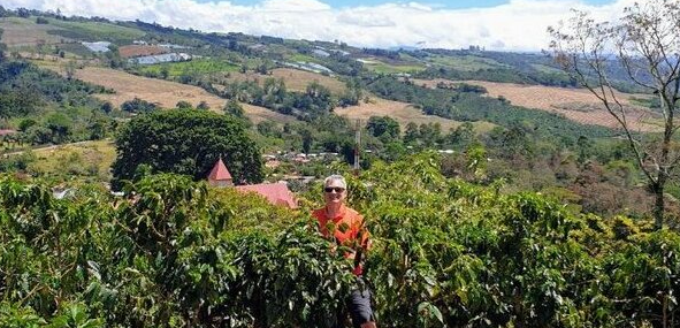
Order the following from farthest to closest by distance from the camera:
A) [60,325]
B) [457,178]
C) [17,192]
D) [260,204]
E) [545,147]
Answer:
[545,147]
[260,204]
[457,178]
[17,192]
[60,325]

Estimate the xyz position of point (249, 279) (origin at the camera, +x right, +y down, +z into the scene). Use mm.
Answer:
(-793, 1004, 5913)

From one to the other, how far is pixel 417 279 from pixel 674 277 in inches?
99.5

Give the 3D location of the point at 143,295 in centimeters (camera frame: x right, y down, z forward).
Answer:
(-174, 116, 594)

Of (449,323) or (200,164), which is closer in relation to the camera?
(449,323)

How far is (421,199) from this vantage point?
9120 millimetres

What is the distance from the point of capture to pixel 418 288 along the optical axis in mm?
5763

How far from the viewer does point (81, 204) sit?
5.99 meters

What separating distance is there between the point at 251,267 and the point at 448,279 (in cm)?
178

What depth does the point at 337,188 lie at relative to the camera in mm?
5827

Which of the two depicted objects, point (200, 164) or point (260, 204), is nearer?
point (260, 204)

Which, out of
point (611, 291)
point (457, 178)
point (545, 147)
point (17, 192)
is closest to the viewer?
point (17, 192)

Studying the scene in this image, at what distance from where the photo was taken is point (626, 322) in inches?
266

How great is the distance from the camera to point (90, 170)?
61.4 meters

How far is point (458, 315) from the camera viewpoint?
7048 mm

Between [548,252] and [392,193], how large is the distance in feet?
11.9

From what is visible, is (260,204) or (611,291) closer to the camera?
(611,291)

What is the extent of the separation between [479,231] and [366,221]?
3.87ft

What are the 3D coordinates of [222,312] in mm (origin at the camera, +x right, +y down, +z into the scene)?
(-1042, 1318, 6000)

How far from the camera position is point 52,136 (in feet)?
253

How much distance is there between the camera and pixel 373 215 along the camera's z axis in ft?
21.3

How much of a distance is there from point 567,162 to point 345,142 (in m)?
25.4

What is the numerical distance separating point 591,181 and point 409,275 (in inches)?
1886
